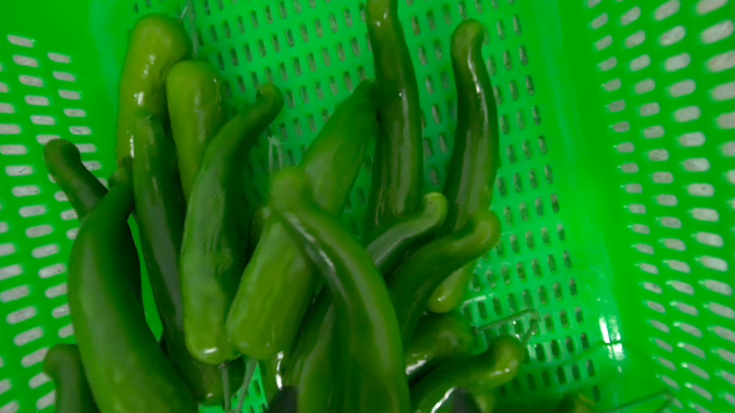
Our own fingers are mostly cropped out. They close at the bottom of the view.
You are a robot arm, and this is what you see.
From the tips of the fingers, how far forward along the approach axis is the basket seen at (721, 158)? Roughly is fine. Close to 31 mm.
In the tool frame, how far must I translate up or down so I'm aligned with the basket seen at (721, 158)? You'd move 54 mm up.
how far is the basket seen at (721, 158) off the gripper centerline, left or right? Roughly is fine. Approximately 93 mm right.
